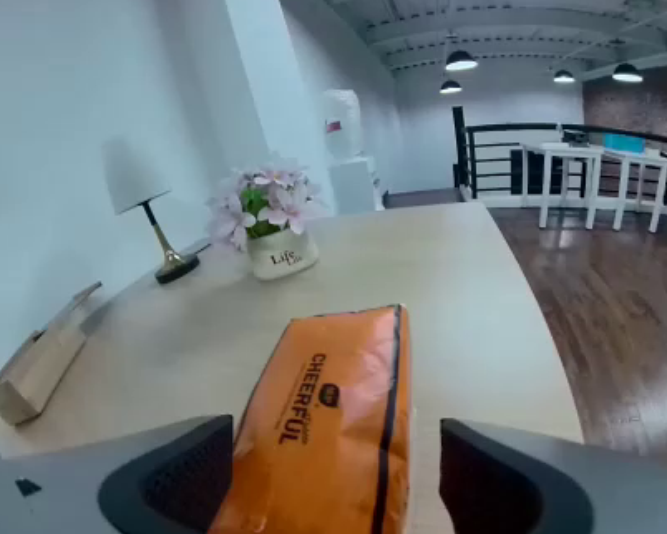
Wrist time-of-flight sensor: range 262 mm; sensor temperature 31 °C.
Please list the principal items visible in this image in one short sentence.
The image shows an orange package, a pot of flowers, a lamp, a wooden object, several tables, a railing and hanging lights.
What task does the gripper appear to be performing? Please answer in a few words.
Grasping or placing a package
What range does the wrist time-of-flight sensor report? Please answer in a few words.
262 mm
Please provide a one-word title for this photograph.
Manipulation
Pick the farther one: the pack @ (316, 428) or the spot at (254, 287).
Between the pack @ (316, 428) and the spot at (254, 287), the greater distance from the camera belongs to the spot at (254, 287).
